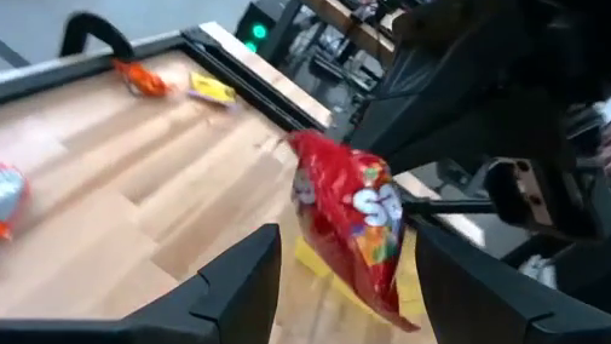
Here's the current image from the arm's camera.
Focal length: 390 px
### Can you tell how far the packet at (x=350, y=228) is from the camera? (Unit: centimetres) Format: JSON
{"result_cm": 10.9}

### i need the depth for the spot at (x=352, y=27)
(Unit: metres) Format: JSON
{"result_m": 1.647}

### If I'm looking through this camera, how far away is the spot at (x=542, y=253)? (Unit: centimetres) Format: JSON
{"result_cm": 66.6}

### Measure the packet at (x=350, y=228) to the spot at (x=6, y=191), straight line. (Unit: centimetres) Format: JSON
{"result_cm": 37.5}

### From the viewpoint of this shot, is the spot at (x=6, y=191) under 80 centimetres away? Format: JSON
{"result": true}

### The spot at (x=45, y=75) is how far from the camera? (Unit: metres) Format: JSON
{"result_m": 0.495}

